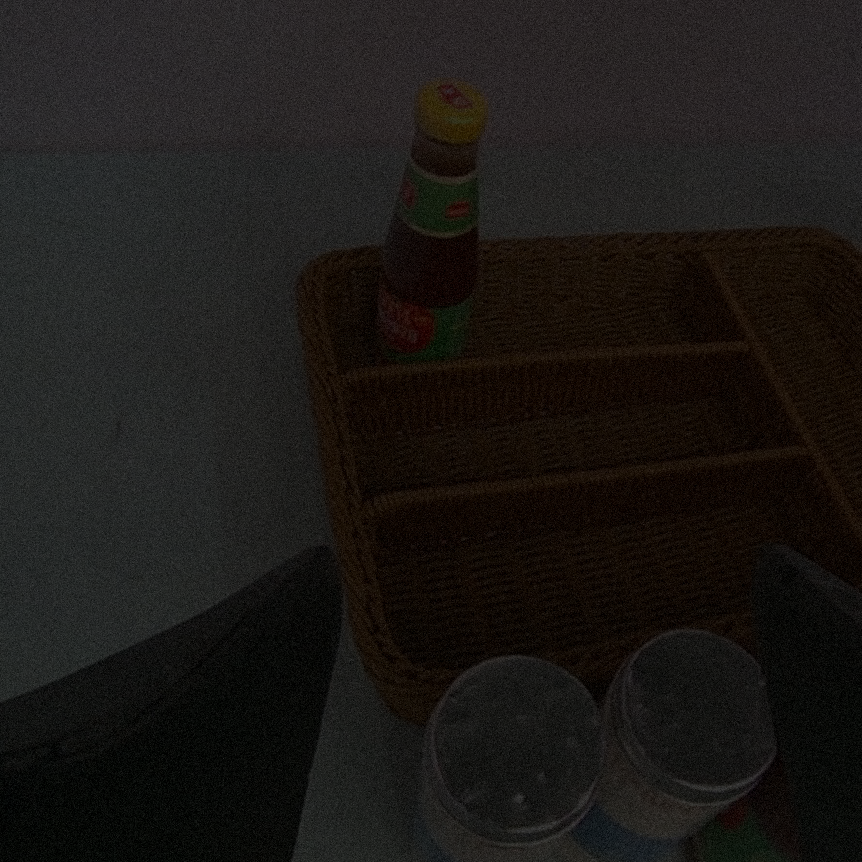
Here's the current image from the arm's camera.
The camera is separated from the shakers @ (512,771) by 25.5 cm.
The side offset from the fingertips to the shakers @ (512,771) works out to 1.1 cm to the left.
